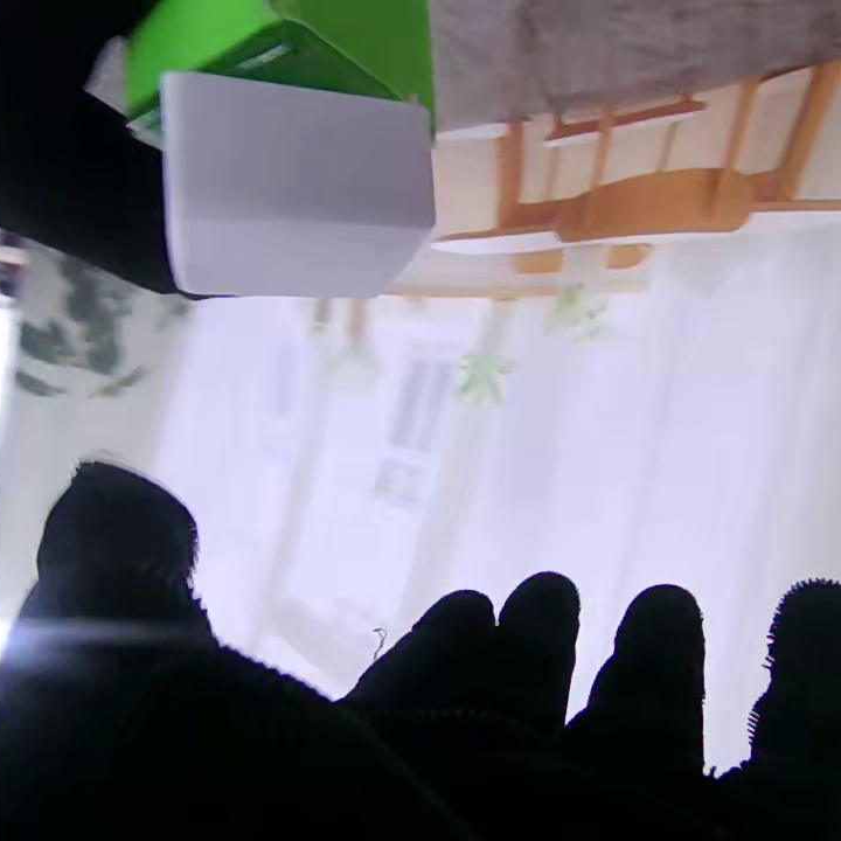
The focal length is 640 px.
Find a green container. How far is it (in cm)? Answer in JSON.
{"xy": [328, 44], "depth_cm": 13.8}
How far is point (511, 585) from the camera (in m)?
0.524
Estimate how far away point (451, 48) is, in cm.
48.1
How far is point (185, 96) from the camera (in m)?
0.135
